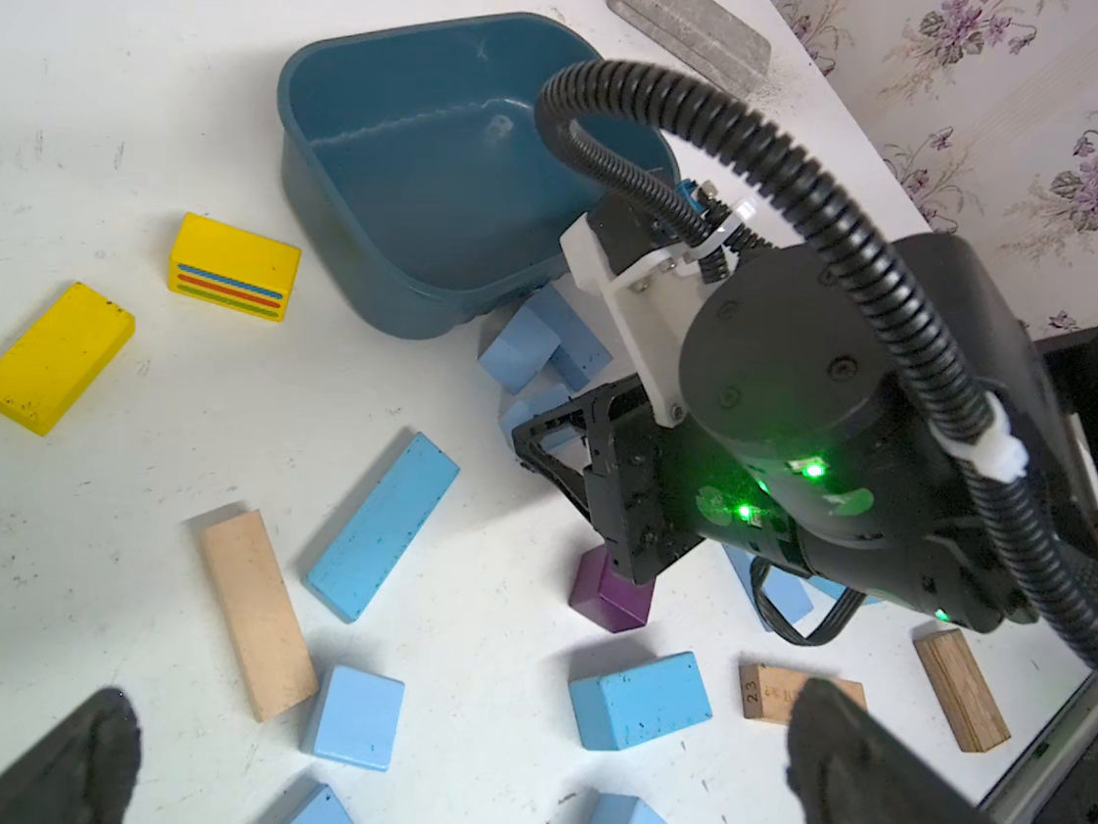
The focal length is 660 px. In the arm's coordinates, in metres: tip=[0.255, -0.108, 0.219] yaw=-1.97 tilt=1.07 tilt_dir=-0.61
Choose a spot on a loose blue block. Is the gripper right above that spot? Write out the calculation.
Loose blue block: pixel (355, 717)
Spot straight below the gripper: (280, 759)
Offset right in the picture ≈ 0.024 m
Offset up in the picture ≈ 0.012 m
Picture right, in the arm's axes = (cos(yaw), sin(yaw)) = (cos(-1.97), sin(-1.97)) = (-0.389, -0.921)
Picture up, in the arm's axes = (-sin(yaw), cos(yaw)) = (0.921, -0.389)
Move = offset right × picture right + offset up × picture up = 0.024 × (-0.389, -0.921) + 0.012 × (0.921, -0.389) = (0.002, -0.027) m
Goal = tip + move = (0.255, -0.108) + (0.002, -0.027) = (0.257, -0.135) m
Distance to move = √(0.002² + (-0.027)²) = 0.027 m
Lined up (within 0.02 m)? 0.027 ≥ 0.02, so no
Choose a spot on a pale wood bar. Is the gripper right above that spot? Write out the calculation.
Pale wood bar: pixel (258, 615)
Spot straight below the gripper: (280, 759)
Offset right in the picture ≈ -0.017 m
Offset up in the picture ≈ 0.047 m
Picture right, in the arm's axes = (cos(yaw), sin(yaw)) = (cos(-1.97), sin(-1.97)) = (-0.389, -0.921)
Picture up, in the arm's axes = (-sin(yaw), cos(yaw)) = (0.921, -0.389)
Move = offset right × picture right + offset up × picture up = -0.017 × (-0.389, -0.921) + 0.047 × (0.921, -0.389) = (0.050, -0.003) m
Goal = tip + move = (0.255, -0.108) + (0.050, -0.003) = (0.305, -0.111) m
Distance to move = √(0.050² + (-0.003)²) = 0.050 m
Lined up (within 0.02 m)? 0.050 ≥ 0.02, so no
